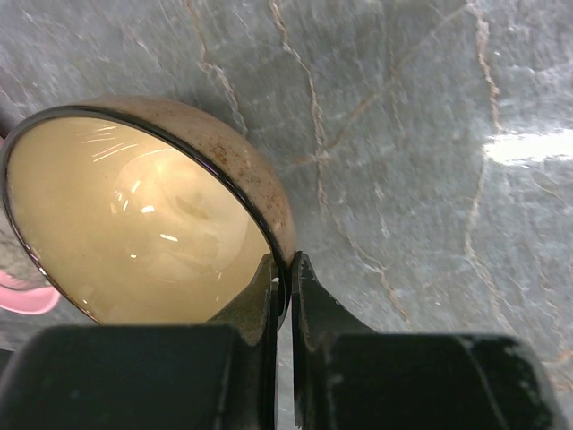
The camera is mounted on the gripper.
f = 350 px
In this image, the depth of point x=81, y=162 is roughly 15 cm.
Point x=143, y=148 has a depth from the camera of 16 cm.
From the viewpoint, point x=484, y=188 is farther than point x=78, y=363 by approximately 12 cm.
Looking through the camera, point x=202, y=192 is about 17 cm away.
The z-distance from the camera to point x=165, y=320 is 18 cm.
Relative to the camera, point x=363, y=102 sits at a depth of 15 cm.
